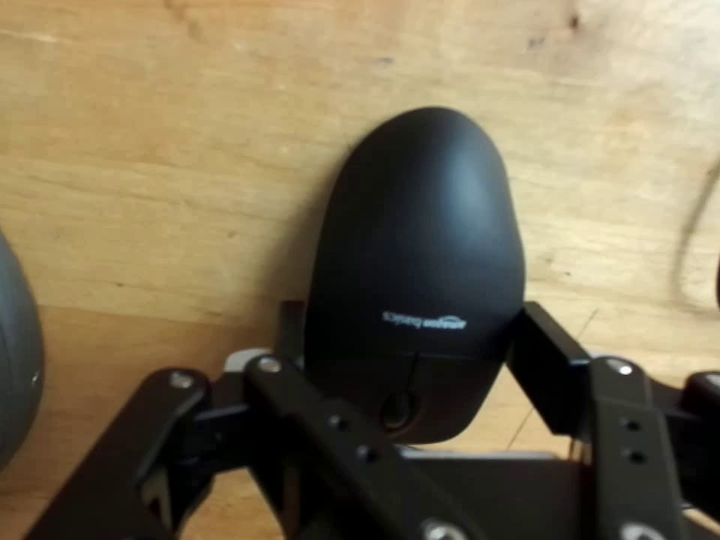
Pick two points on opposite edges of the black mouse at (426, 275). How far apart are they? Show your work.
Physical size ~ 5.6 cm
Edges: (317, 256), (523, 293)
Size in the image = sqrt((523 - 317)**2 + (293 - 256)**2) = 209 px
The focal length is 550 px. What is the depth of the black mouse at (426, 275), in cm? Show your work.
Depth = focal length * physical size / size in the image = 550 * 5.6 / 209 = 14.7 cm
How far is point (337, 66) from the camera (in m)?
0.150
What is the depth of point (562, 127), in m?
0.157
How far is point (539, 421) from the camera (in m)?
0.198
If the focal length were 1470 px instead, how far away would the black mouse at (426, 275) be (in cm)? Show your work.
Depth = focal length * physical size / size in the image = 1470 * 5.6 / 209 = 39.4 cm
